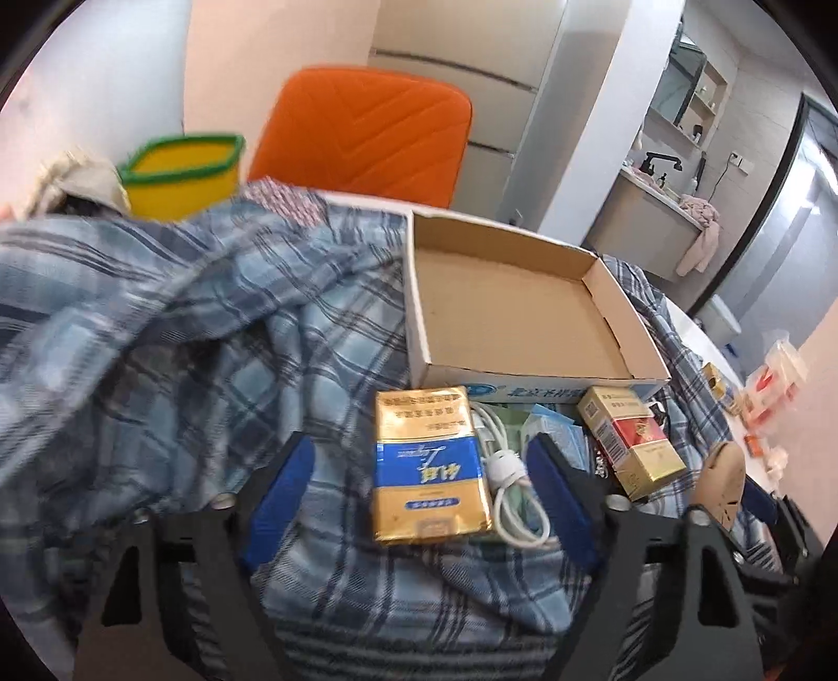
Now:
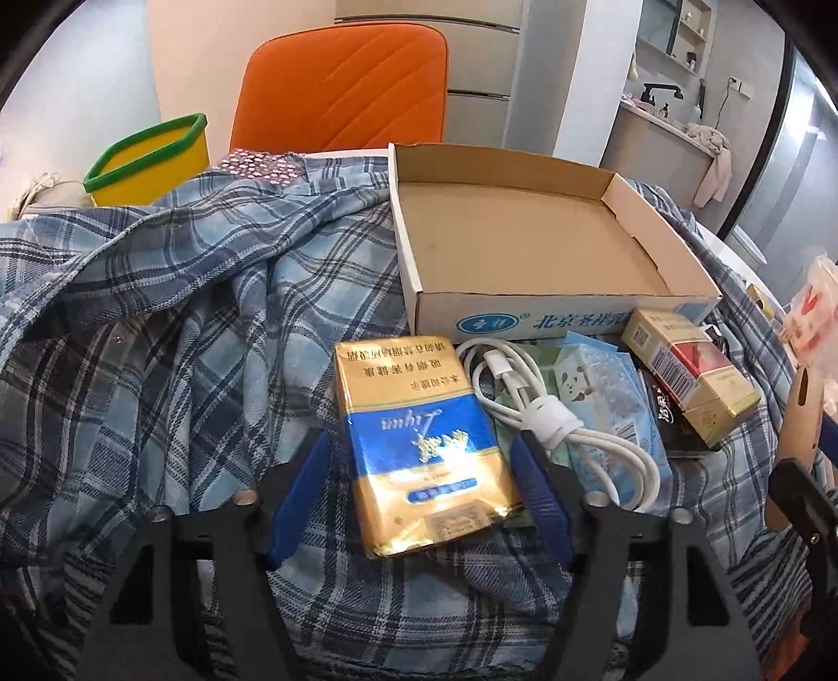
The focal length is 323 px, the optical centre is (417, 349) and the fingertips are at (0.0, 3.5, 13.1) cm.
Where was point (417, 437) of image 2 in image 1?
[422, 465]
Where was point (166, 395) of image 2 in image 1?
[199, 407]
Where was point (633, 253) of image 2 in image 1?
[602, 332]
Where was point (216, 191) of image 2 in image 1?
[248, 220]
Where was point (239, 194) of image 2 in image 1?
[271, 231]
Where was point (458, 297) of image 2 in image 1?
[454, 370]
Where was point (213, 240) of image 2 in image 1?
[252, 277]
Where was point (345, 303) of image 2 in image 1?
[359, 354]
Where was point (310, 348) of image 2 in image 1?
[334, 389]
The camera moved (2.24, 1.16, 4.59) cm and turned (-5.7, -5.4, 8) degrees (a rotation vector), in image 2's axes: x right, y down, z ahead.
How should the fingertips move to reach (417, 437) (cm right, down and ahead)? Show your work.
In image 1: (422, 465)
Lens distortion: small
With the camera's turn undone = (422, 465) rotated by (5.7, 5.4, -8) degrees = (465, 427)
Shift in x = 465 - 417 = 48 px
Pixels from centre = 465 - 417 = 48 px
Depth = (focal length * move right - pixels from centre * move ahead) / shift = (323 * 2.24 - 48 * 4.59) / 48 = (723.52 - 220.32) / 48 = 503.2 / 48 = 10.5 cm
Right of the camera = (x - centre x) * depth / focal length = (417 - 417) * 10.5 / 323 = 0.0 cm
Down from the camera = (y - centre y) * depth / focal length = (437 - 349) * 10.5 / 323 = 2.9 cm
From the fingertips = (right, down, depth) - fingertips = (0.0, 2.9, 10.5) - (0.0, 3.5, 13.1) = (0.0, -0.6, -2.6) cm
Between the fingers? maybe
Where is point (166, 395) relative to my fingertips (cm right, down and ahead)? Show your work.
In image 1: (199, 407)
Lens distortion: too large to triangulate
Depth by eye ≈ 13.9 cm
Right of the camera ≈ -14.0 cm
Down from the camera ≈ 2.6 cm
From the fingertips = (right, down, depth) - fingertips = (-14.0, 2.6, 13.9) - (0.0, 3.5, 13.1) = (-14.0, -0.9, 0.8) cm
Between the fingers? no
